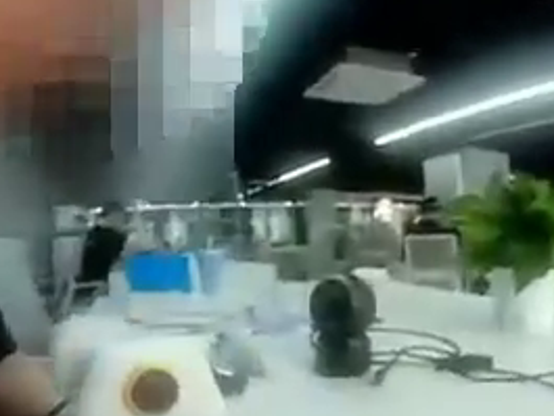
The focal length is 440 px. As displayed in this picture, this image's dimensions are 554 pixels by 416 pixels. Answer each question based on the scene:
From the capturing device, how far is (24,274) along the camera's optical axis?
133.7cm

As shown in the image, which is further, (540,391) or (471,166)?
(471,166)

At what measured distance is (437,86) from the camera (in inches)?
168.55

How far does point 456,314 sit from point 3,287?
1.30 metres

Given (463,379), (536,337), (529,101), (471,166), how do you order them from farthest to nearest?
(471,166)
(529,101)
(536,337)
(463,379)

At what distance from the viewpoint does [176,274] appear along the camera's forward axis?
146.9 centimetres

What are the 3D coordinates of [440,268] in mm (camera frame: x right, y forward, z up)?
(1236, 3184, -423)

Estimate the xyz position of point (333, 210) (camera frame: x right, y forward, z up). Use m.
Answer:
(0.712, 5.604, -0.019)

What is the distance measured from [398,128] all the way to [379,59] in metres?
1.40

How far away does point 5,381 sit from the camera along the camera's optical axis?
33.5 centimetres

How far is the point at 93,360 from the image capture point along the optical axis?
187 mm

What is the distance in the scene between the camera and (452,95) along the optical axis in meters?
4.38

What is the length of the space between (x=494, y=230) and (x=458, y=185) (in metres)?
4.19

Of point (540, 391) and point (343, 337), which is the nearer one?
point (540, 391)

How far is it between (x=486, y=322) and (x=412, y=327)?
17.1 cm

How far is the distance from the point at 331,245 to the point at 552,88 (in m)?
3.24

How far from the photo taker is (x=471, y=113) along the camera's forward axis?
14.599 feet

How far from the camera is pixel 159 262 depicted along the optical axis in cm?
146.4

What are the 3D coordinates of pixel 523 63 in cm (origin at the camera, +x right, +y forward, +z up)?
(220.9, 346.5, 142.4)

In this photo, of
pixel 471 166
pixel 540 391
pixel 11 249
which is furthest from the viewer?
pixel 471 166

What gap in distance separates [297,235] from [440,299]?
4409mm

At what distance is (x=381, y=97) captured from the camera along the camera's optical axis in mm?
4420

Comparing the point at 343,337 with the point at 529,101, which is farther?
the point at 529,101
